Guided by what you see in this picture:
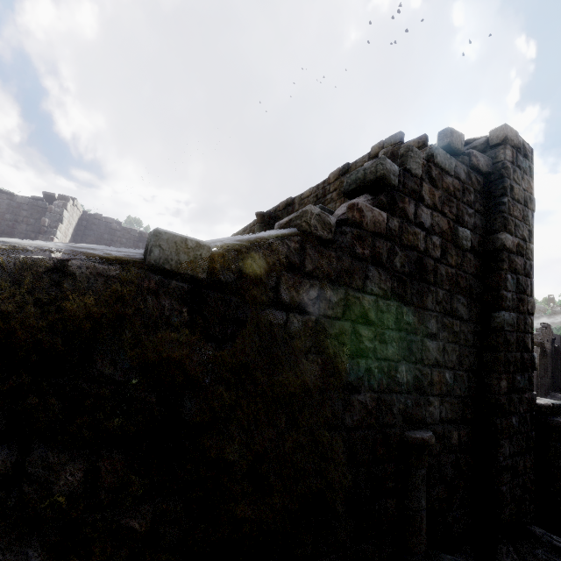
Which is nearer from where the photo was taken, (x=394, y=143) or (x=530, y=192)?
(x=530, y=192)

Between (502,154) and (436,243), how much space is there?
104 inches

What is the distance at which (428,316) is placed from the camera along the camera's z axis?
4.32m

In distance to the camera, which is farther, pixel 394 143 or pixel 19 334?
pixel 394 143

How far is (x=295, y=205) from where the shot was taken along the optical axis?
40.8 feet

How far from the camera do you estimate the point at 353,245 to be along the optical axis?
12.0 feet

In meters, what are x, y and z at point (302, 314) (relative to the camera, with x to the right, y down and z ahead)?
(0.25, 0.38, 3.14)

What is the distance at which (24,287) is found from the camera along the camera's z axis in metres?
1.92

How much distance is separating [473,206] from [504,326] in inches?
87.4

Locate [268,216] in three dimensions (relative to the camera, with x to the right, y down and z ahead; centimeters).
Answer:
(-58, -312, 1377)

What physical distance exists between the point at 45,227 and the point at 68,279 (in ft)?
50.7

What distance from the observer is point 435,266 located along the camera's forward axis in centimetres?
450

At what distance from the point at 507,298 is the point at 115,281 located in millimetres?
6058

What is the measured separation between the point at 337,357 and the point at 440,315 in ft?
7.35

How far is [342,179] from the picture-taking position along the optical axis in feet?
32.5

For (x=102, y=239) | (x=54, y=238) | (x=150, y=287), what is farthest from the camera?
(x=102, y=239)

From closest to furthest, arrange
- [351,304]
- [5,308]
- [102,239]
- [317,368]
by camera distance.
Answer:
[5,308] < [317,368] < [351,304] < [102,239]

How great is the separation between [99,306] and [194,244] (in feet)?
2.97

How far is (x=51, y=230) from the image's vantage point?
13.7 m

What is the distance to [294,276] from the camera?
10.3 ft

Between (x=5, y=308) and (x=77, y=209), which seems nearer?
(x=5, y=308)

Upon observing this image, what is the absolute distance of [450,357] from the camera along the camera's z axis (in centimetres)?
453

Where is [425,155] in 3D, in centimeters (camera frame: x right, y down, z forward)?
(252, -217, 487)
